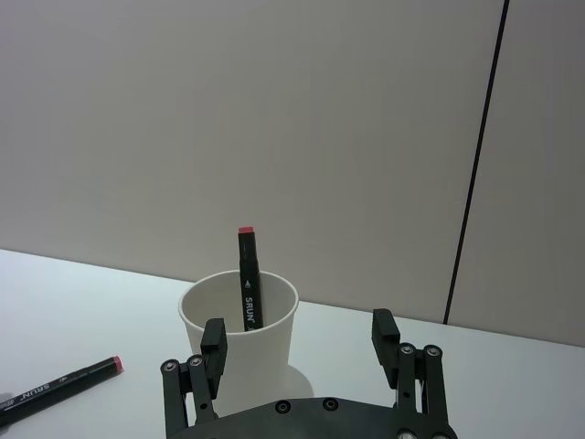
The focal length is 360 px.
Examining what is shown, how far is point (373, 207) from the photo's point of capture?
39.1 cm

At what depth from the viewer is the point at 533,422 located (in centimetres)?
29.1

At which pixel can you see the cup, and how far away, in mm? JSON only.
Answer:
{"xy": [239, 344], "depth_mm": 225}

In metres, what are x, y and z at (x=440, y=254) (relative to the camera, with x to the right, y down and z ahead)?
(0.161, 0.037, 0.387)

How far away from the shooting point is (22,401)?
0.991ft

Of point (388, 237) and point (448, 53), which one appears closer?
point (448, 53)

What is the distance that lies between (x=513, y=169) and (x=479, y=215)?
0.053 m

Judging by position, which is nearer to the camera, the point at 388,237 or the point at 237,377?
the point at 237,377

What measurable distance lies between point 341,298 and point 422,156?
0.194 meters

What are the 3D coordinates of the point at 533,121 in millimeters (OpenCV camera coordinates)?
(217, -88, 319)

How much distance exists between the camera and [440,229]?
0.377m

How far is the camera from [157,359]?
0.363m

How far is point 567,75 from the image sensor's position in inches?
11.84

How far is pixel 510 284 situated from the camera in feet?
1.232

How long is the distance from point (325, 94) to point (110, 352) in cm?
34.7

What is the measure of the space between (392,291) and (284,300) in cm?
18.4

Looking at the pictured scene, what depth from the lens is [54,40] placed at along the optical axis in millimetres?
429
